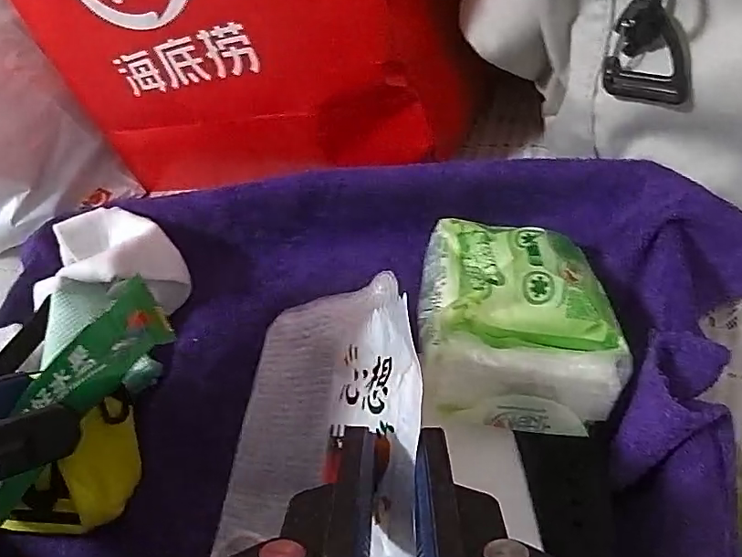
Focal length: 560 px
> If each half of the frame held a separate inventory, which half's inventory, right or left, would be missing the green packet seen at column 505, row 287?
left
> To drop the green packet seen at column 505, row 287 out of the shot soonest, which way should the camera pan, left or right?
left
